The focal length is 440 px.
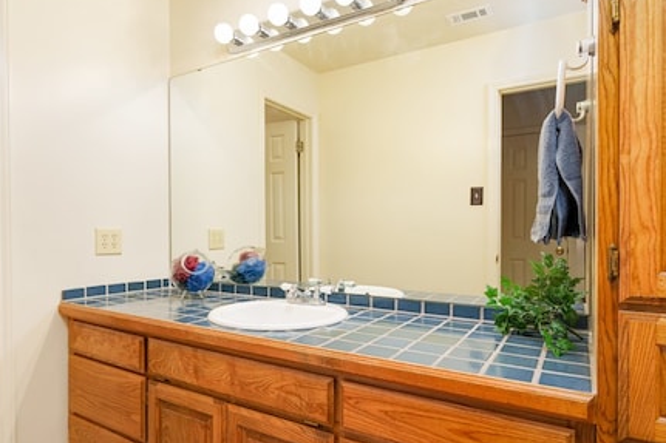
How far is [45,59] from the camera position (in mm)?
1697

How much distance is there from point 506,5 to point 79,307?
1822 millimetres

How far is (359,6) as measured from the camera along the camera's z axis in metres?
1.65

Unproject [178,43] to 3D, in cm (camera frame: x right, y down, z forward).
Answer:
(-76, -86, 217)

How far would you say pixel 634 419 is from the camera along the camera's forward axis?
2.50ft

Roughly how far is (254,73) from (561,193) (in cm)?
136

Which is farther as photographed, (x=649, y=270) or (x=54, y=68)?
(x=54, y=68)

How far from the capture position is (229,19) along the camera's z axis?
1.99 meters

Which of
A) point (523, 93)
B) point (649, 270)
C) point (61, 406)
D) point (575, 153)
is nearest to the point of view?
point (649, 270)

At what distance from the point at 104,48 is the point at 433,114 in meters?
1.43

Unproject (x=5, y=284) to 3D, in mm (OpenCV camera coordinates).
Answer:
(-1195, 231, 1538)

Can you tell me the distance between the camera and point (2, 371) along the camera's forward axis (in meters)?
1.54

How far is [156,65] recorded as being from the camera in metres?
2.14

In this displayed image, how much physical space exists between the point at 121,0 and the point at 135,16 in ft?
0.27

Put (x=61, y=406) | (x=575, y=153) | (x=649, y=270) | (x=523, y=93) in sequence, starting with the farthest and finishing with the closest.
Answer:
(x=61, y=406) → (x=523, y=93) → (x=575, y=153) → (x=649, y=270)

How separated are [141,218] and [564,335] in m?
1.77

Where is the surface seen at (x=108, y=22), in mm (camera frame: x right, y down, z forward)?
(-984, -869, 1931)

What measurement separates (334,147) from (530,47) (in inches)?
29.4

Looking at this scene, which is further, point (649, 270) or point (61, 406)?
point (61, 406)

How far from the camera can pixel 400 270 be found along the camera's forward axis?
164 centimetres

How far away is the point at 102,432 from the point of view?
1570 mm

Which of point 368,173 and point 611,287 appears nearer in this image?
point 611,287

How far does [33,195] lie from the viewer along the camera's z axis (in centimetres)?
164
